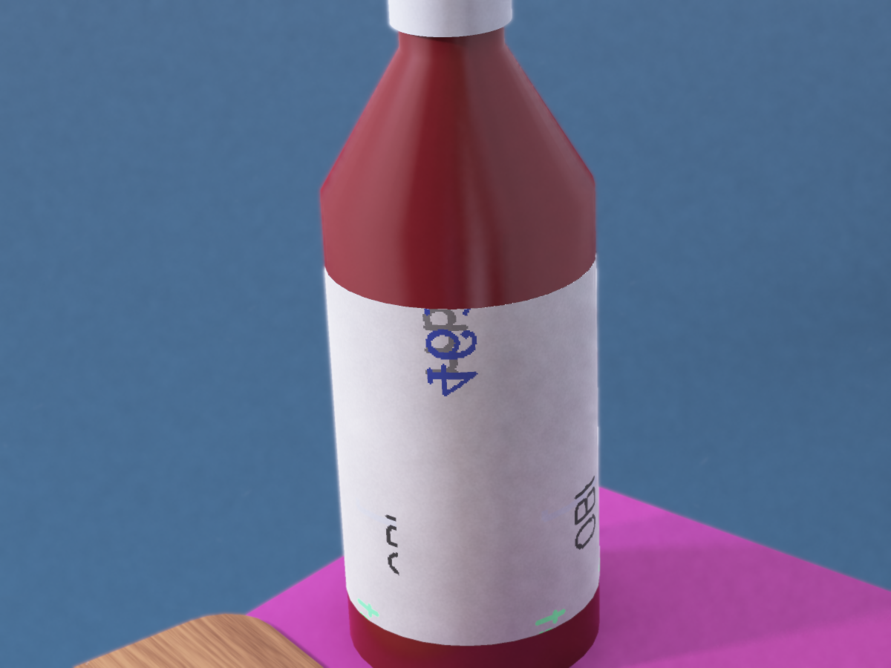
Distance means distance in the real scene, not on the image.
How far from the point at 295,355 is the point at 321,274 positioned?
0.800 feet

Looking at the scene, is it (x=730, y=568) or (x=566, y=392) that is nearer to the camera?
(x=566, y=392)

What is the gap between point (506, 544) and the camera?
0.52 meters

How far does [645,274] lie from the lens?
8.460 feet

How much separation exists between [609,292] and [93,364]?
0.64m

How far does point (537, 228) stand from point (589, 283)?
1.16 inches

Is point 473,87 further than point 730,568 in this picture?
No

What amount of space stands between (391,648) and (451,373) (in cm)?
8.6

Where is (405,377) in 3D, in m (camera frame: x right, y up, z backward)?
(-0.010, -0.011, -0.501)

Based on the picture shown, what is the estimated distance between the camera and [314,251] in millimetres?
2695

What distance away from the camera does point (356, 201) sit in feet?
1.62

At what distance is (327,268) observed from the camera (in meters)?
0.51

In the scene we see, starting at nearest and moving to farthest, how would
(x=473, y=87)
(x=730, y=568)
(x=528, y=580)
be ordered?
(x=473, y=87) → (x=528, y=580) → (x=730, y=568)

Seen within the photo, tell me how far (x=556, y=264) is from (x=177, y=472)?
66.43 inches

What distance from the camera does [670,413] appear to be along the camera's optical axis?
2.23 m

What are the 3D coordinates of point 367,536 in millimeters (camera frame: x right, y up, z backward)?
(-20, -53, -531)

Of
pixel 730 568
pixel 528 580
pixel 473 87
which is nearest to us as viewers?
pixel 473 87

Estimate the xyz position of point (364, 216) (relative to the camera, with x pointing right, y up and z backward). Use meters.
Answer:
(-0.020, 0.028, -0.491)

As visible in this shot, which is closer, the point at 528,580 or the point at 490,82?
the point at 490,82

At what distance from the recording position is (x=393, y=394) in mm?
505

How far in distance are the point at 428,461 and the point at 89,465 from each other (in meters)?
1.70

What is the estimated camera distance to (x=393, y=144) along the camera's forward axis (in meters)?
0.49

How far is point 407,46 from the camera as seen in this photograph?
49.2 centimetres
